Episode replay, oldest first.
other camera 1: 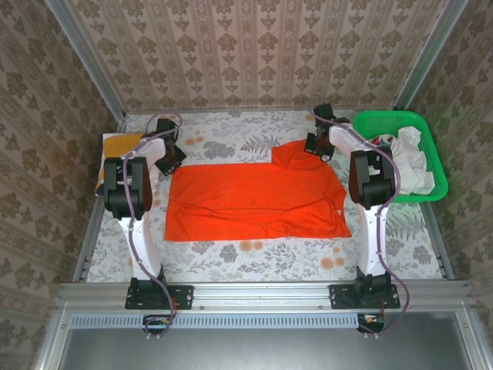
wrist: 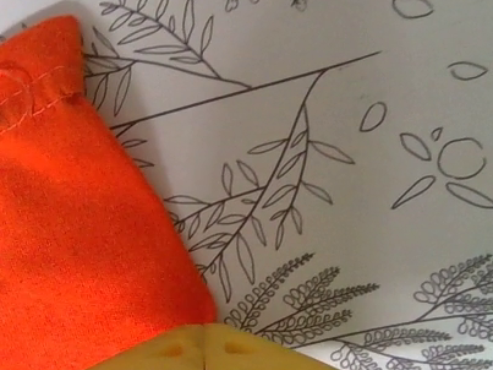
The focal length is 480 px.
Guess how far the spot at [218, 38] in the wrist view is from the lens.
9 cm.
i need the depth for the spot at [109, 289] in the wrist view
10 cm.
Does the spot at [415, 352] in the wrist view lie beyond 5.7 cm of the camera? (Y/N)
Y.
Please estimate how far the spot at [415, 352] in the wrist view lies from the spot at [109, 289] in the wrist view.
6 cm.
